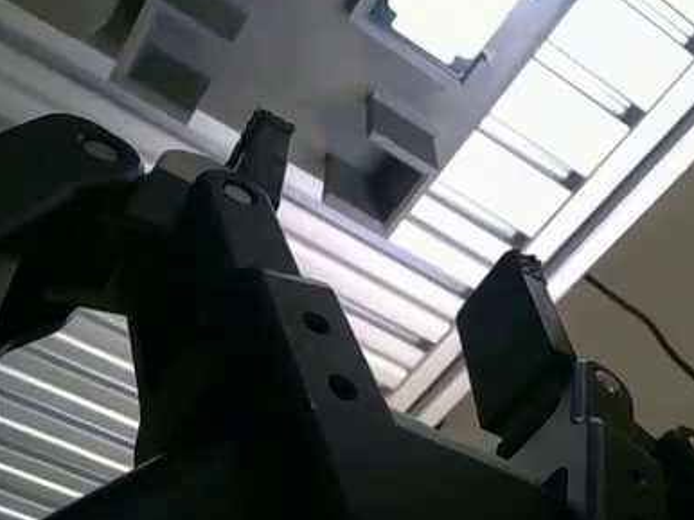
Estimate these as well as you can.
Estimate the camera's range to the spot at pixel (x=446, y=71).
288 millimeters
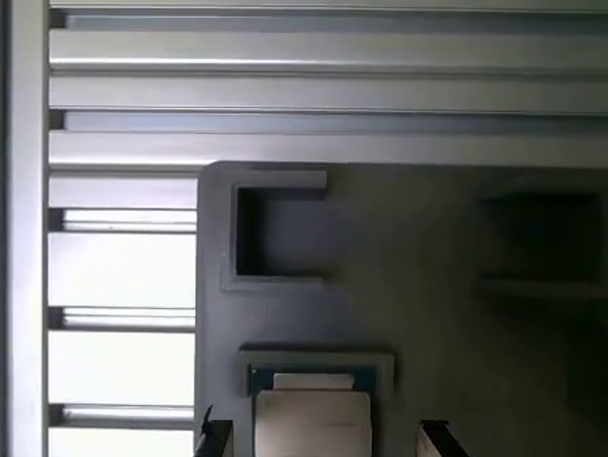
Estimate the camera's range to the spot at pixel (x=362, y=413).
192 millimeters
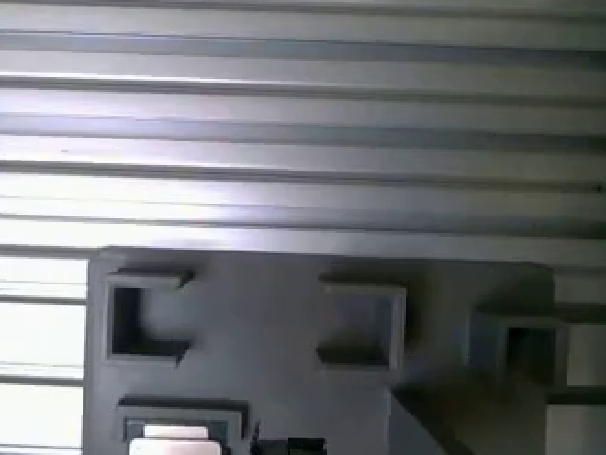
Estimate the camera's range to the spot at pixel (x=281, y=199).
344 millimeters
